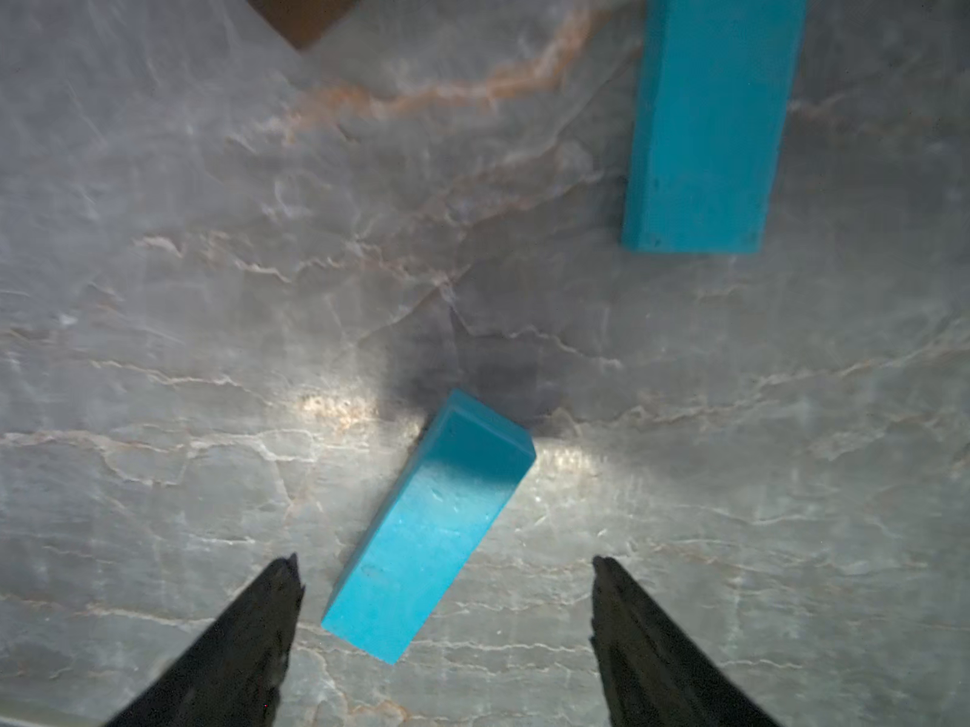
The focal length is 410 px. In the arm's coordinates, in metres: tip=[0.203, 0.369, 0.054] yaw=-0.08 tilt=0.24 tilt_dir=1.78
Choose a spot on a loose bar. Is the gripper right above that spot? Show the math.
Loose bar: at (425, 504)
Where the gripper would land: (446, 516)
Error right in the image ≈ -0.006 m
Error up in the image ≈ 0.004 m
Image right, in the arm's axes = (cos(yaw), sin(yaw)) = (cos(-0.08), sin(-0.08)) = (0.997, -0.080)
Image up, in the arm's axes = (-sin(yaw), cos(yaw)) = (0.080, 0.997)
Move = error right × image right + error up × image up = -0.006 × (0.997, -0.080) + 0.004 × (0.080, 0.997) = (-0.006, 0.004) m
New position = tip + move = (0.203, 0.369) + (-0.006, 0.004) = (0.197, 0.373) m
Distance to move = √((-0.006)² + 0.004²) = 0.007 m
Lined up (within 0.02 m)? 0.007 < 0.02, so yes
